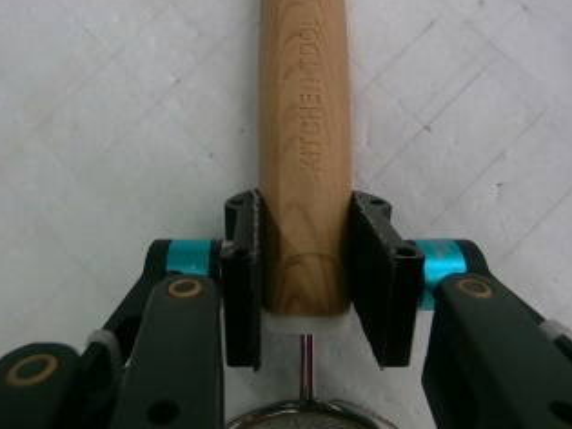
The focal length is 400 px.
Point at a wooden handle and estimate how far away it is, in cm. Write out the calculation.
Pixel: (304, 142)
Edges: (260, 154), (349, 154)
Apparent size = 349 − 260 = 89 px
Real size ≈ 1.9 cm
Depth = focal length × real size ÷ apparent size = 400 × 1.9 ÷ 89 = 8.5 cm
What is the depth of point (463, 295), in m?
0.06
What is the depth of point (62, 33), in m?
0.12
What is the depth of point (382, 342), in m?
0.07
